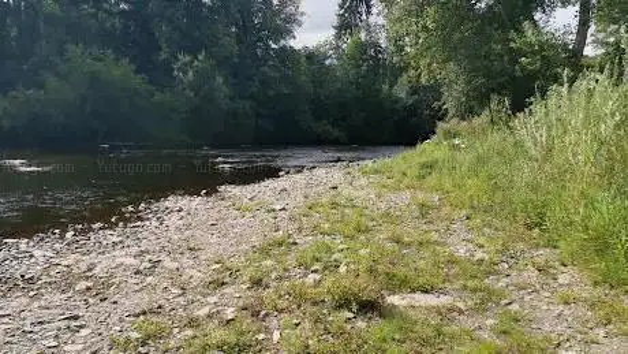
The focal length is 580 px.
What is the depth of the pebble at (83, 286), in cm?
787.9
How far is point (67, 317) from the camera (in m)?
6.58
